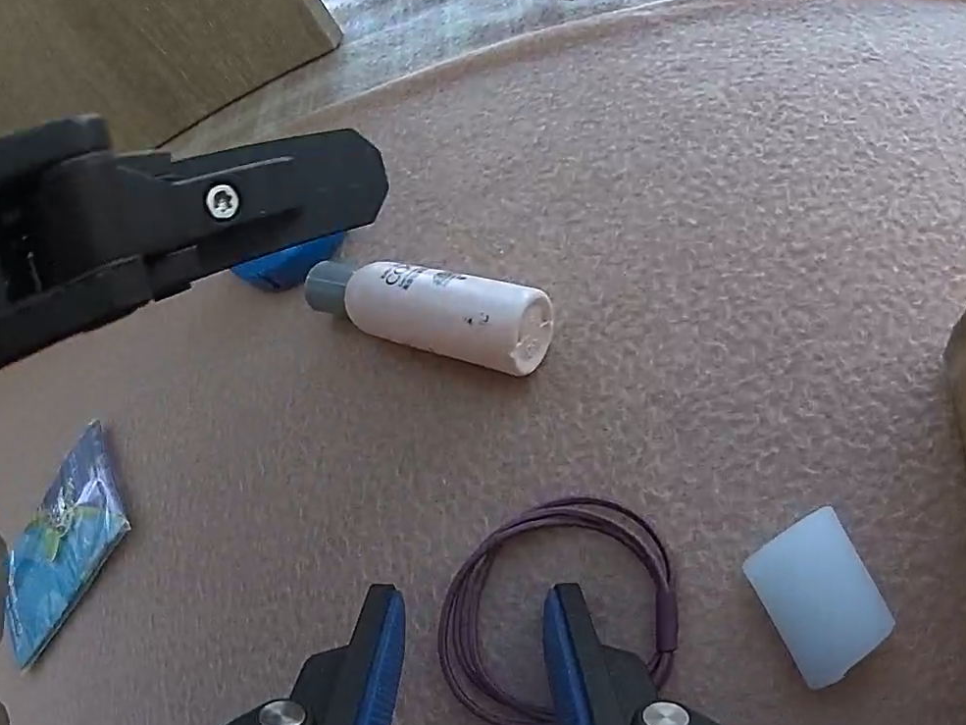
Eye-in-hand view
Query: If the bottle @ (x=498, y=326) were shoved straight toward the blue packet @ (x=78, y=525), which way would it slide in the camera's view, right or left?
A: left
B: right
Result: A
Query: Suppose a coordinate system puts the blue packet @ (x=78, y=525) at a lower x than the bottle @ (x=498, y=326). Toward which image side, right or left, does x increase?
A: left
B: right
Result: B
